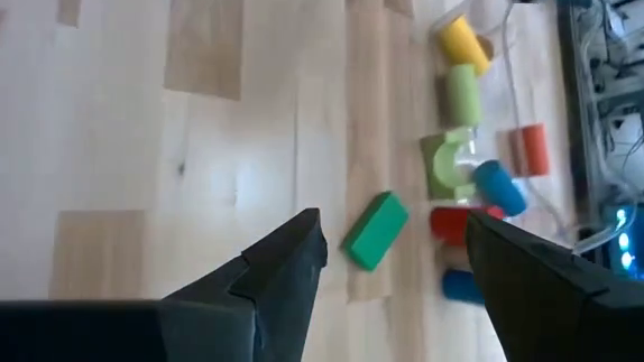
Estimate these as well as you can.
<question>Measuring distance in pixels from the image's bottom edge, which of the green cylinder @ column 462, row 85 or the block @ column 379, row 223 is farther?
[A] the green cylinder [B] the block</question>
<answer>[A]</answer>
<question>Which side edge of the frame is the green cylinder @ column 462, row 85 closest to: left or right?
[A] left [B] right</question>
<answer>[B]</answer>
